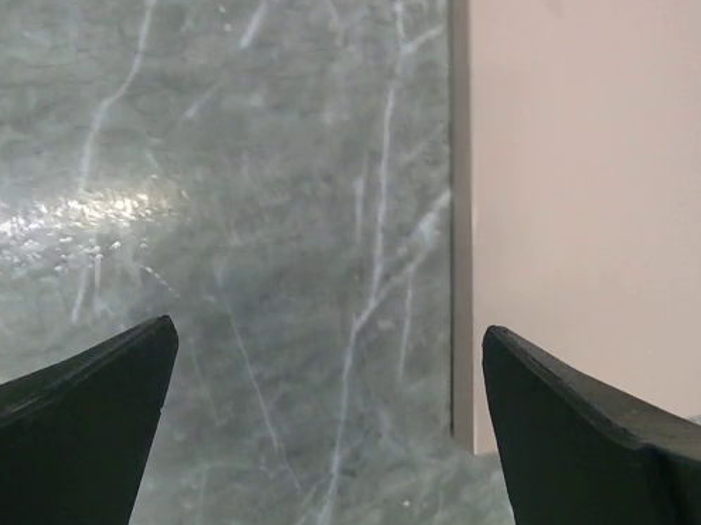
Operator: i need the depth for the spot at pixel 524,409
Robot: Roughly 11.5 centimetres from the viewpoint.
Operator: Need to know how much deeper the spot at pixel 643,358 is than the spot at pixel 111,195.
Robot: Depth difference is 9.1 centimetres.
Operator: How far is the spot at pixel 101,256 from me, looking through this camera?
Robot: About 24.9 centimetres from the camera.
